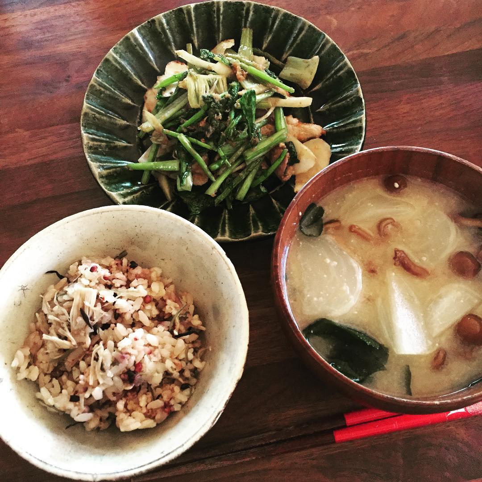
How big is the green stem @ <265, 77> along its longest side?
I'd guess 40 mm.
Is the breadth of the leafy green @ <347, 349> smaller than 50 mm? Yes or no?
Yes
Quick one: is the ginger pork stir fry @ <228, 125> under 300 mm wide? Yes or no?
Yes
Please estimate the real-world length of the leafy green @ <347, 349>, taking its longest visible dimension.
Around 46 mm long.
